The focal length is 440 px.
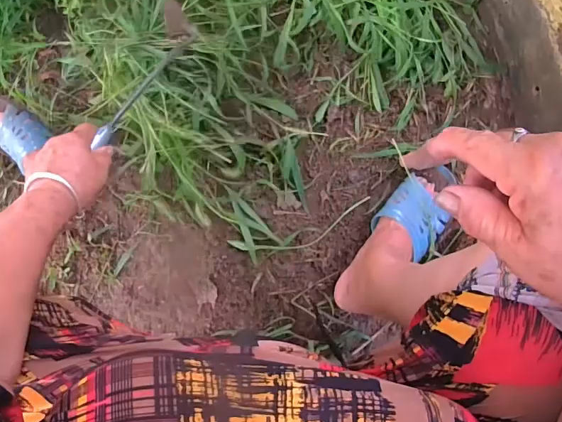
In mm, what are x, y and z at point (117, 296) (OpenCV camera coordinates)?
(-270, 144, 683)

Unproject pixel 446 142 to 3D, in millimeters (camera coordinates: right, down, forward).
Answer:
(94, -38, 232)

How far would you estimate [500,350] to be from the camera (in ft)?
0.904

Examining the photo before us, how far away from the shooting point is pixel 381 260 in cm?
54.9

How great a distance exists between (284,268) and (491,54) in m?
0.493

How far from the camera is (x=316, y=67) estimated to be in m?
0.680

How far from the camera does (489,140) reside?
20.6 cm

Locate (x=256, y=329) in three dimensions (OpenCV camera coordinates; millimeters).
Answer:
(-34, 179, 650)

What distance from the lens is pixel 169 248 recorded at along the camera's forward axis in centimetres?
67.9

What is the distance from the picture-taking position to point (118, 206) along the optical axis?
27.05 inches

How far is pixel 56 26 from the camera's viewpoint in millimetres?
720

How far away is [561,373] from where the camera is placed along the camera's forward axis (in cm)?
24.4

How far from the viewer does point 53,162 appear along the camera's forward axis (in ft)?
1.287
